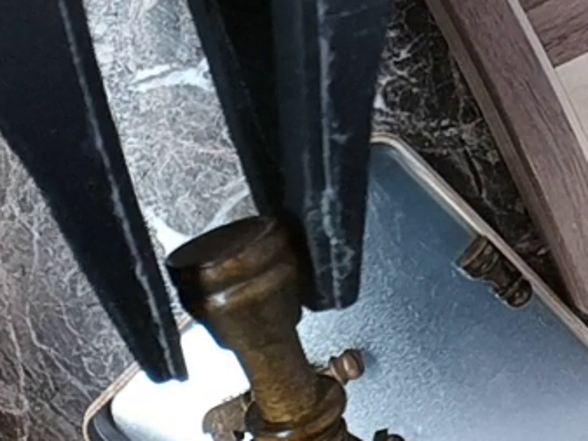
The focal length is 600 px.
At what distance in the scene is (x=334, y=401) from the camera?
0.279 ft

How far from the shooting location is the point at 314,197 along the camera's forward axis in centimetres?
7.6

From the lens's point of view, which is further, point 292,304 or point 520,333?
point 520,333

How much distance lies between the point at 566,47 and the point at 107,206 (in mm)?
171

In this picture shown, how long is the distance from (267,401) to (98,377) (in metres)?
0.174

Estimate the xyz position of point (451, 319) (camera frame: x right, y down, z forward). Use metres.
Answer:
(0.057, 0.037, 0.212)

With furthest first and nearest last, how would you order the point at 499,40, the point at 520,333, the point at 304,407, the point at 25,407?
1. the point at 25,407
2. the point at 520,333
3. the point at 499,40
4. the point at 304,407

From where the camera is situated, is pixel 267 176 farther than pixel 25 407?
No

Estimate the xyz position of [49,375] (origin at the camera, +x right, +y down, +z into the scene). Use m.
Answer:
(-0.104, 0.068, 0.237)

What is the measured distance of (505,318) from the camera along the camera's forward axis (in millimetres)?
209

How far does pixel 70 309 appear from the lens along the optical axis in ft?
0.767

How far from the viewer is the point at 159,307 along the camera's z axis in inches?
2.76

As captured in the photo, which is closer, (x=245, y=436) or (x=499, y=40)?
(x=499, y=40)

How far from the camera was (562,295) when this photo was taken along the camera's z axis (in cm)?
20.7

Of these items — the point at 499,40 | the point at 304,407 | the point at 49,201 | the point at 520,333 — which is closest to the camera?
the point at 49,201

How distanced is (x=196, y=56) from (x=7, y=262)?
0.119 m

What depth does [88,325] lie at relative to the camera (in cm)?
23.3

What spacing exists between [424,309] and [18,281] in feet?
0.545

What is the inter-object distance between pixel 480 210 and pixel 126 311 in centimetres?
16.8

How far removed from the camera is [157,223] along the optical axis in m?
0.227

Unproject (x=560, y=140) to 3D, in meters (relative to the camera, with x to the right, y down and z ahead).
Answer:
(0.087, -0.025, 0.182)

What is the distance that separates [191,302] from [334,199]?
2.3 centimetres

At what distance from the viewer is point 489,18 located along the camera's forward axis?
0.183 meters
